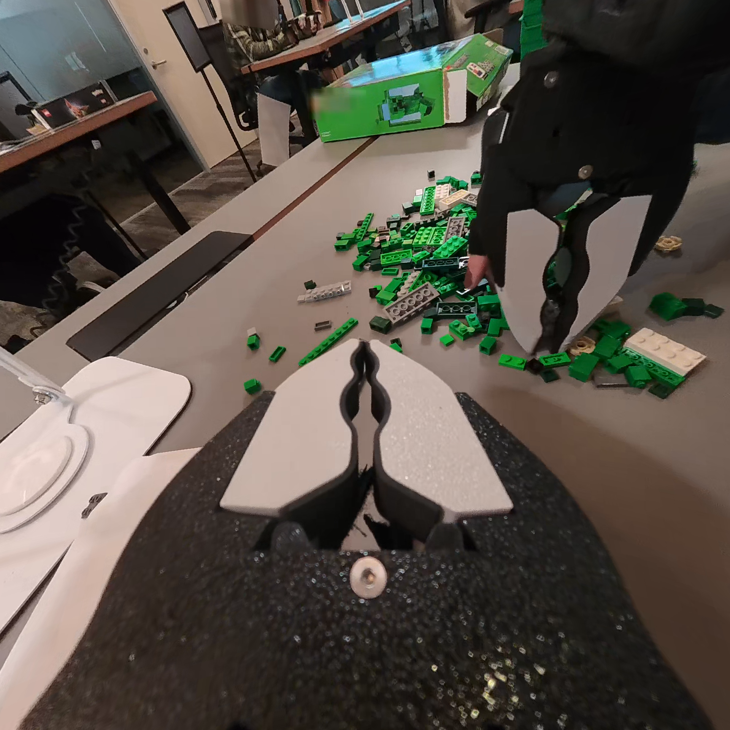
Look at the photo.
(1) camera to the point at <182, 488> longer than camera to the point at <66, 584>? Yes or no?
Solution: No.
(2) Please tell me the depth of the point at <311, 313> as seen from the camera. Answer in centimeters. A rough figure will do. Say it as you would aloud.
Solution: Thirty centimetres.
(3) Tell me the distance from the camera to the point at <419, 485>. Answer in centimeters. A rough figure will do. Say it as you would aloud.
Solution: Seven centimetres.
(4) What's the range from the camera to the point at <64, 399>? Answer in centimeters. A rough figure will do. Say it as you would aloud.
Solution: Twenty-nine centimetres.
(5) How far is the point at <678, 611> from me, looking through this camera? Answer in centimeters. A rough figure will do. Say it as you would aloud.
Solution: Twelve centimetres.
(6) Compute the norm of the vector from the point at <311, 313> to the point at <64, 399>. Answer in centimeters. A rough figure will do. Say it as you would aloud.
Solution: Twenty-four centimetres.
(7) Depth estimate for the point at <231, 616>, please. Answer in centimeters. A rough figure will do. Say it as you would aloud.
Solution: Five centimetres.
